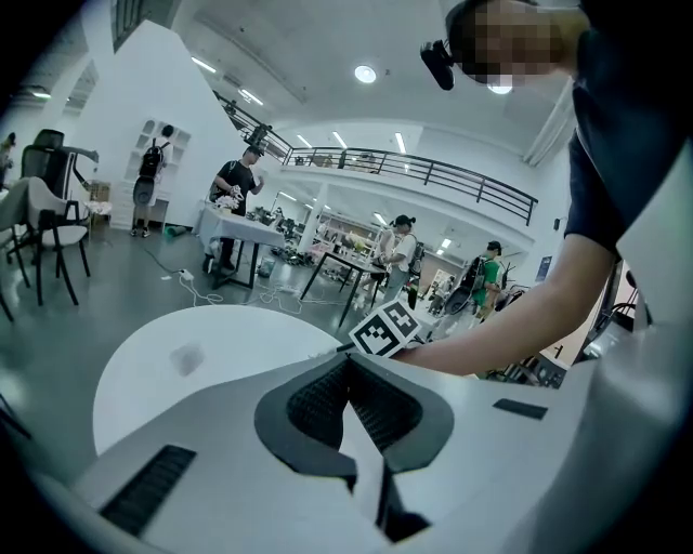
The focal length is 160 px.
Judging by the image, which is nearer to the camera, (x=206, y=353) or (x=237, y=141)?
(x=206, y=353)

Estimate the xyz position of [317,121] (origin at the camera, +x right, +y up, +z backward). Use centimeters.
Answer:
(-120.0, 623.6, -540.0)

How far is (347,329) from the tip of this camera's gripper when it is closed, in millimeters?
2021

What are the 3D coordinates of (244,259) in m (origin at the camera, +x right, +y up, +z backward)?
(-1.885, 0.209, -2.735)

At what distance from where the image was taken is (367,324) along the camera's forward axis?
224mm

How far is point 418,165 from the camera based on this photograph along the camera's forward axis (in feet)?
12.401

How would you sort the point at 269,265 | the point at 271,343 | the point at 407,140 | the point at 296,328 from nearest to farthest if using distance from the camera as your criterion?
the point at 271,343
the point at 296,328
the point at 269,265
the point at 407,140

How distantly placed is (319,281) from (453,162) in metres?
4.659

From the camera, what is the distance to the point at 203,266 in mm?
1751

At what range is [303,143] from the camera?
7.745 meters

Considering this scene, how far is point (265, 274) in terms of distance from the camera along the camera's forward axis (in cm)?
243.8

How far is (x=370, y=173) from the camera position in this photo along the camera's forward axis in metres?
4.034

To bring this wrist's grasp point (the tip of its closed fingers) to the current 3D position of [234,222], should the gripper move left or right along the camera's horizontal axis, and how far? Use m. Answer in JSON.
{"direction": "left", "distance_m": 1.009}

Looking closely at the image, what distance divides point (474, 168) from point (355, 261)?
432.5cm

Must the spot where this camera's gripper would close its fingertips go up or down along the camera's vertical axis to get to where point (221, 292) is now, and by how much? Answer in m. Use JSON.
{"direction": "down", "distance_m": 0.184}

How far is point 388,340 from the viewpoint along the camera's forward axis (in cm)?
20.3

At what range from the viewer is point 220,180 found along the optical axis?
154.6 centimetres

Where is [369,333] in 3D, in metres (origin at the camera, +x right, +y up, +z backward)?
(0.032, -0.089, -0.219)

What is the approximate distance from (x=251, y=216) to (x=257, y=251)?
49.9cm

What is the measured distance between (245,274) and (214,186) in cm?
126.4

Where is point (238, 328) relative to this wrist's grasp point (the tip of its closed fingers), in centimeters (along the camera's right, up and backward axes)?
(-25.4, -7.9, -21.4)

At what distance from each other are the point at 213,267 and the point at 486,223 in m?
5.235

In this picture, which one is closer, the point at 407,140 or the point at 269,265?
the point at 269,265

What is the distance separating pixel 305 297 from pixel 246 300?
91.5 cm

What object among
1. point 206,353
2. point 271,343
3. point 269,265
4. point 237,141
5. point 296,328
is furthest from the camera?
point 237,141

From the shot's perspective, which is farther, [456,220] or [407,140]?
[407,140]

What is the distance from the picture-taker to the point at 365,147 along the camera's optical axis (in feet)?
21.782
